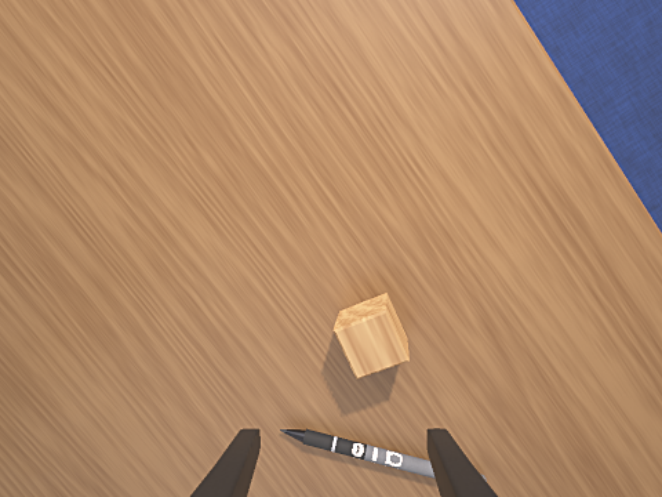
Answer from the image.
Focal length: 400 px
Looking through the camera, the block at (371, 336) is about twenty centimetres away.
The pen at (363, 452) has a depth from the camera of twenty-four centimetres.
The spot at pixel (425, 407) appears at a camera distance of twenty-four centimetres.
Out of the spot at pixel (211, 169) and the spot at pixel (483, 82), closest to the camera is the spot at pixel (483, 82).
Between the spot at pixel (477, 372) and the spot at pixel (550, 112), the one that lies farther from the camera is the spot at pixel (477, 372).
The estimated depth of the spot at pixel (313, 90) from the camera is twenty-one centimetres.
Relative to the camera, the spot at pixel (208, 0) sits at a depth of twenty-one centimetres.
